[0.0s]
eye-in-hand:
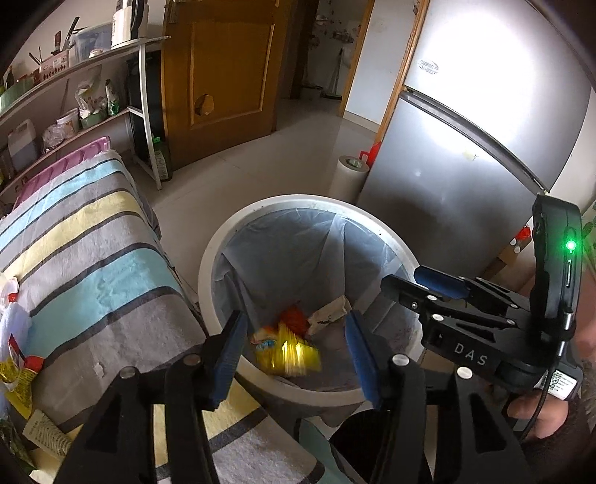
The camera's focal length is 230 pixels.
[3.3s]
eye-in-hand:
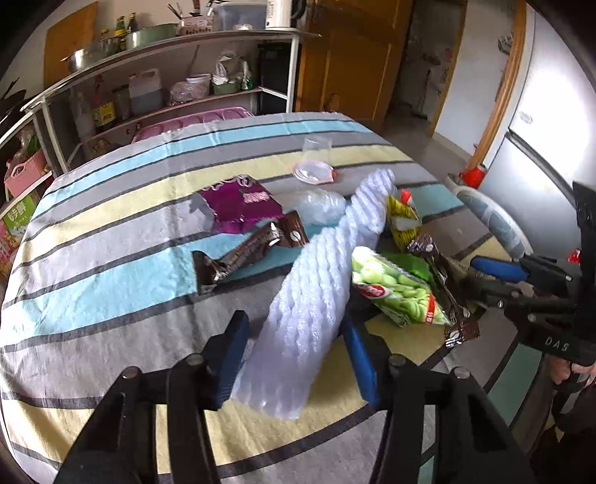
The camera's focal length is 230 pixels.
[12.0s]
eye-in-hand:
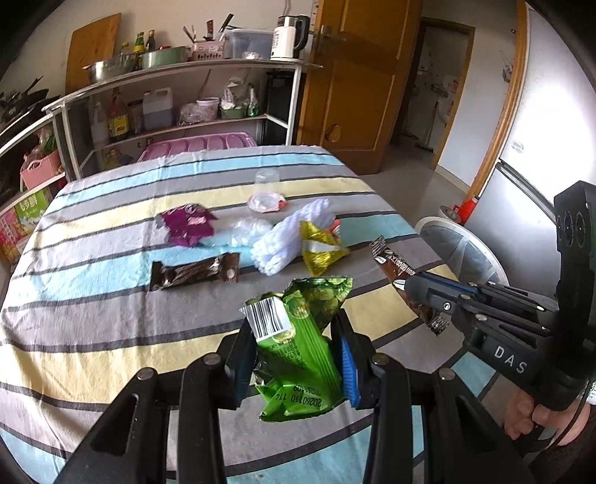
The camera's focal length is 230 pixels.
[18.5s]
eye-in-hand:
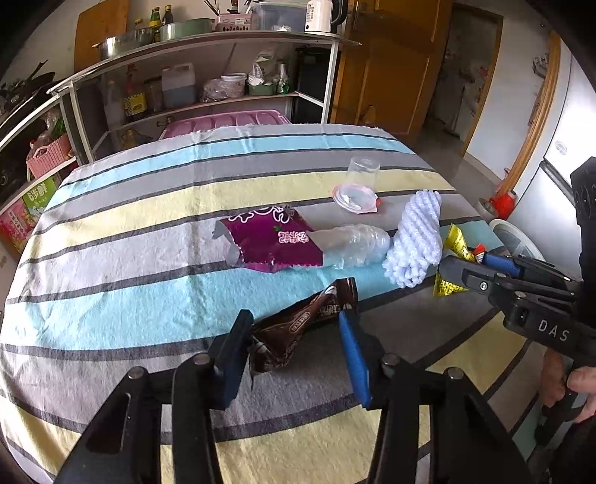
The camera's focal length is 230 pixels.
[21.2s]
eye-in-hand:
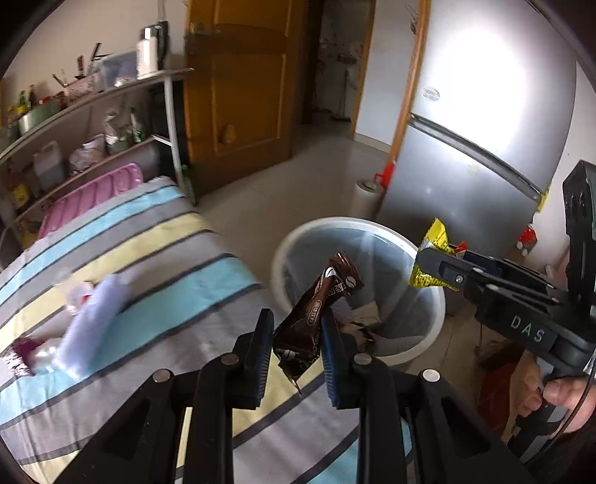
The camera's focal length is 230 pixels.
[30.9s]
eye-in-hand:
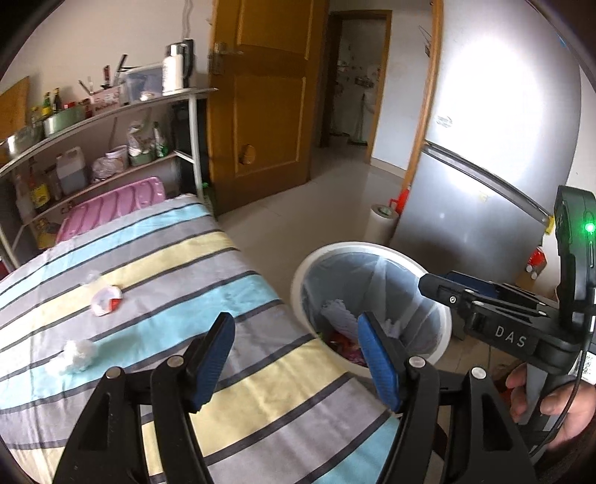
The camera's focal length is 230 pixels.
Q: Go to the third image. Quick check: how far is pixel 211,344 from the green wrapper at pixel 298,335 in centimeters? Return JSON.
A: {"estimate_cm": 9.2}
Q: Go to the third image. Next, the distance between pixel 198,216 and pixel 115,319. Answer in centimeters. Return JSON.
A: {"estimate_cm": 11.9}
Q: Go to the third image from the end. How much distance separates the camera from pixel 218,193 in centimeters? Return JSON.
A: {"estimate_cm": 19.5}
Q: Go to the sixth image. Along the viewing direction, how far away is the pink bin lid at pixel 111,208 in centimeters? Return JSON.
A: {"estimate_cm": 70.9}
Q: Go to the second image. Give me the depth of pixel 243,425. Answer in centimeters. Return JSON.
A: {"estimate_cm": 9.1}
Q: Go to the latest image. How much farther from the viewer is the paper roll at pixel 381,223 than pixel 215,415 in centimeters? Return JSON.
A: {"estimate_cm": 79.4}
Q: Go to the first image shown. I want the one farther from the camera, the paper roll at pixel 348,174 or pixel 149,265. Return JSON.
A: {"estimate": "paper roll at pixel 348,174"}
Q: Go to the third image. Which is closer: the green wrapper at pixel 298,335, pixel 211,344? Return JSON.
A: {"estimate": "green wrapper at pixel 298,335"}
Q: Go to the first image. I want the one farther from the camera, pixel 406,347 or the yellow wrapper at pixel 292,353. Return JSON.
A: {"estimate": "yellow wrapper at pixel 292,353"}
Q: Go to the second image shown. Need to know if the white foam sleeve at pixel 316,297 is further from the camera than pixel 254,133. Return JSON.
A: {"estimate": false}
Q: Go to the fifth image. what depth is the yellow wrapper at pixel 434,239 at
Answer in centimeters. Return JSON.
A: {"estimate_cm": 14.2}
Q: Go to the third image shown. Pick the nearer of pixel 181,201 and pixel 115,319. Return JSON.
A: {"estimate": "pixel 115,319"}
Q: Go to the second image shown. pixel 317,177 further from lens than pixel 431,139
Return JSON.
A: {"estimate": false}
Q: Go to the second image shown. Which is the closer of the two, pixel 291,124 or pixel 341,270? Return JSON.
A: {"estimate": "pixel 341,270"}
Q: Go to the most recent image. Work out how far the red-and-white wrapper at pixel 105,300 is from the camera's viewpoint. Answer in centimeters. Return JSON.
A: {"estimate_cm": 20.1}
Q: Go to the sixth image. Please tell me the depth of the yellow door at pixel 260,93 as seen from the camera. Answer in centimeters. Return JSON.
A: {"estimate_cm": 101.0}
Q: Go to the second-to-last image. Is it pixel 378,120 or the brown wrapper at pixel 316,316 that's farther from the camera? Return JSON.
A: {"estimate": "pixel 378,120"}
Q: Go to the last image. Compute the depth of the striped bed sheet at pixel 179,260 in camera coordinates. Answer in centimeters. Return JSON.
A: {"estimate_cm": 26.4}
